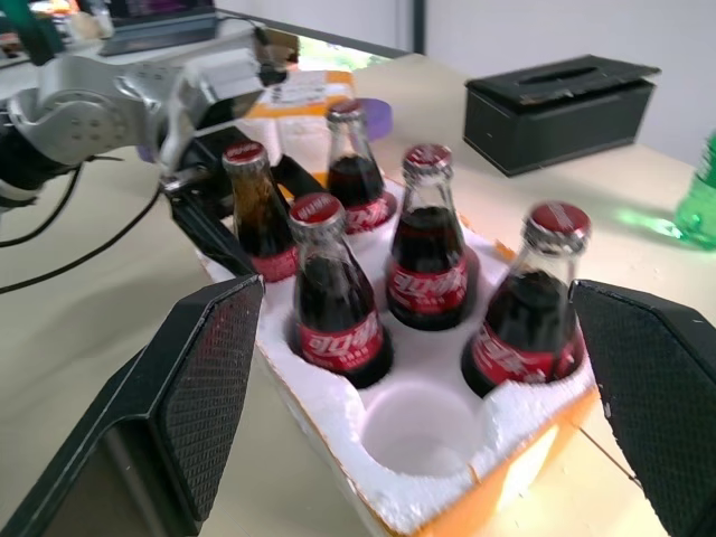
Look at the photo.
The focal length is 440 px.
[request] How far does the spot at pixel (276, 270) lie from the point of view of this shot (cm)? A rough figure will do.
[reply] 31 cm.
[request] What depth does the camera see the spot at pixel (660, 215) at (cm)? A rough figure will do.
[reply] 48 cm.
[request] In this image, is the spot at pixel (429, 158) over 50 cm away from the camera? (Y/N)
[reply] N.
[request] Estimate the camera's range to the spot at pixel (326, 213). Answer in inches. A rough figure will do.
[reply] 9 in.
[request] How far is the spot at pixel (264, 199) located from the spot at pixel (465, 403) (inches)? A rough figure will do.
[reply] 7 in.
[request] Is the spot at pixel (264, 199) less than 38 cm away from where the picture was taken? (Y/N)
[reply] Y.
